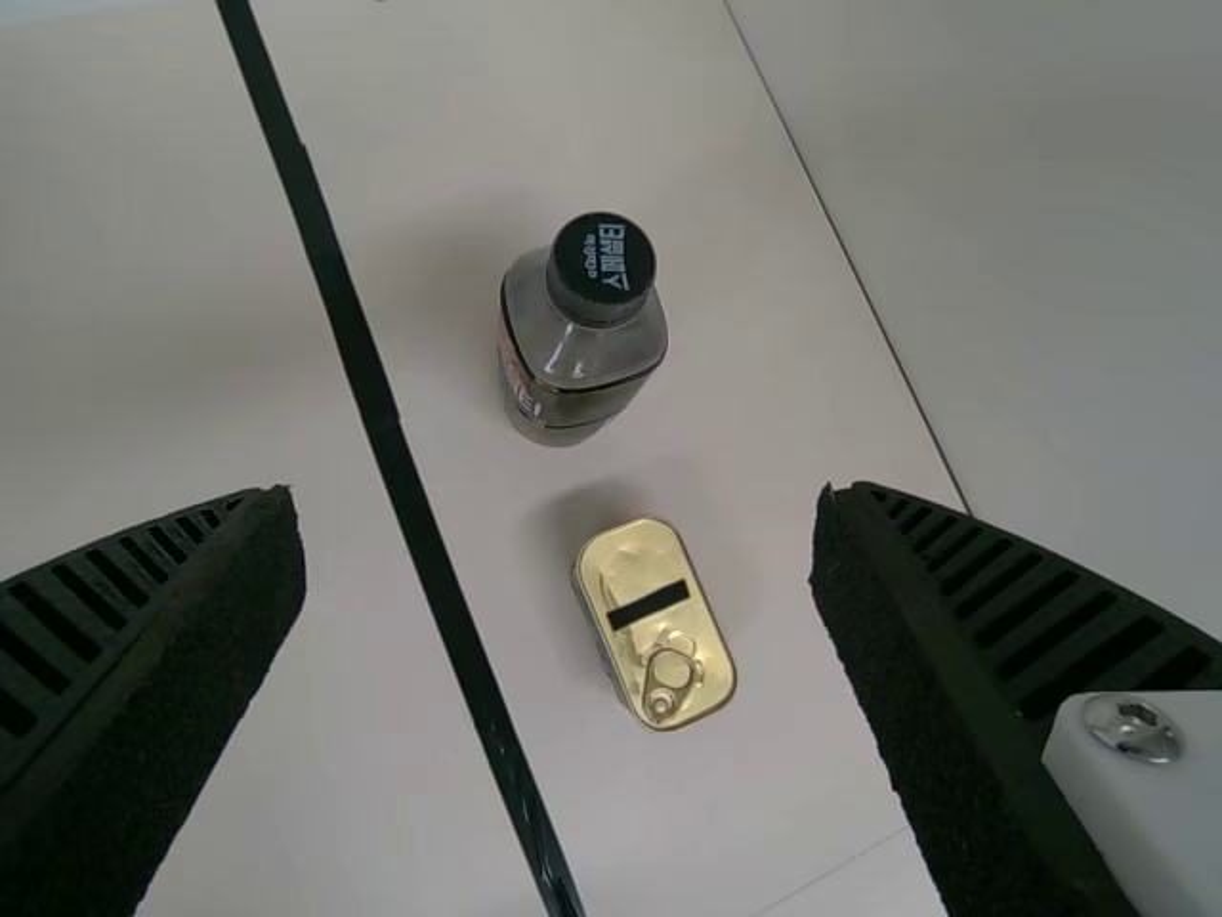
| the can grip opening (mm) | 57 |
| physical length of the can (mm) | 98 |
